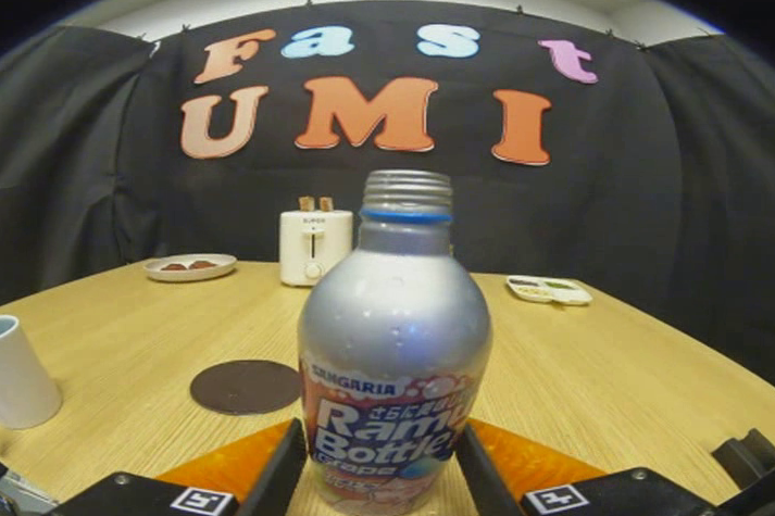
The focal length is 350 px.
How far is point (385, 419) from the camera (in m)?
0.108
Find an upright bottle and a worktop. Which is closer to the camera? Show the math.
Upright bottle: at (391, 354), depth ≈ 9.9 cm
Worktop: at (622, 376), depth ≈ 29.0 cm
Comparison: 9.9 < 29.0
Answer: upright bottle
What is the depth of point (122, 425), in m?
0.188
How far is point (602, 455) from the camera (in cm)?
17.6
